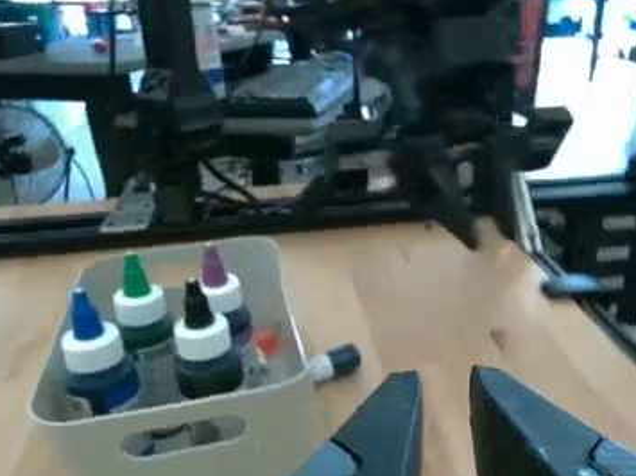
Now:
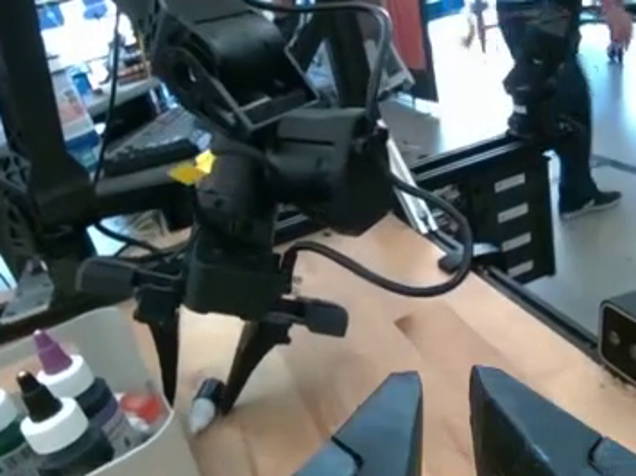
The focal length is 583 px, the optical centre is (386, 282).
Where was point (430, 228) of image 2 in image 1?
[535, 248]
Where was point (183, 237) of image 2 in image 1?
[287, 192]
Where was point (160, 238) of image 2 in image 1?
[253, 189]
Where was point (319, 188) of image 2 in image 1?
moved
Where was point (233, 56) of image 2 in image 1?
moved
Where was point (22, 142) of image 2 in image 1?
[170, 63]
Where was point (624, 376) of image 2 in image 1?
out of view
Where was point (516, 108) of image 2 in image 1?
out of view
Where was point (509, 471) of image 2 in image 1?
on the gripper
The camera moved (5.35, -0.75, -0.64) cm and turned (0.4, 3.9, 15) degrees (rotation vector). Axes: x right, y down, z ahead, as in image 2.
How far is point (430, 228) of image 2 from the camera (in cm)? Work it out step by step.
Match in image 1: (535, 248)
Lens distortion: small
With the camera's turn undone = (535, 248) rotated by (-0.4, -3.9, -15) degrees = (481, 221)
Shift in x = 481 − 430 = 51 px
Pixels from centre = 481 − 386 = 95 px
Depth = (focal length × move right − pixels from centre × move ahead) ÷ shift = (583 × 5.35 − 95 × (-0.64)) ÷ 51 = (3119.05 − (-60.8)) ÷ 51 = 3179.85 ÷ 51 = 62.4 cm
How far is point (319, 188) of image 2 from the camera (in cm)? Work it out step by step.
Match in image 1: it moved, so can't triangulate
Depth by eye ≈ 35.2 cm
